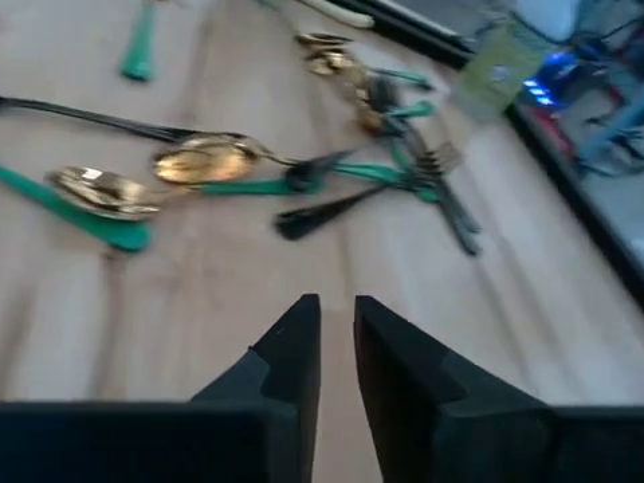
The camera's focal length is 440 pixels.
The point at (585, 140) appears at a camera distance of 327.6 cm.
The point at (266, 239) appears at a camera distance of 25.1 cm.
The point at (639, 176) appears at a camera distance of 361.1 cm.
